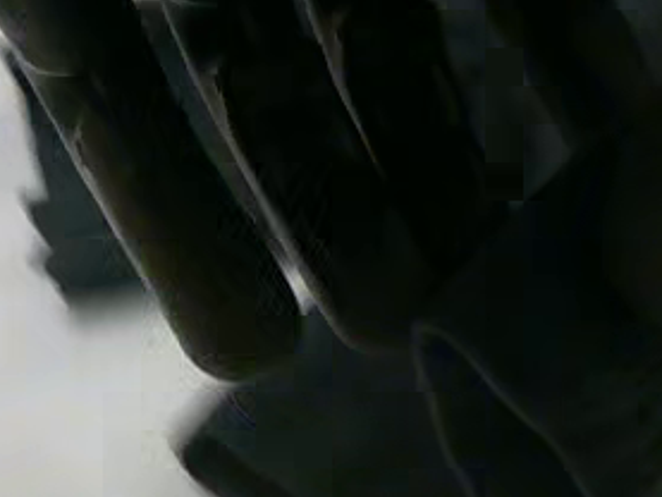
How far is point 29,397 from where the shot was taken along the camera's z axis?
1.550ft

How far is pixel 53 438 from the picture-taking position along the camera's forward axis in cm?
45.4

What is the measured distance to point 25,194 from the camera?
56.8cm

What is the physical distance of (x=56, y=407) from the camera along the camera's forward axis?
466mm
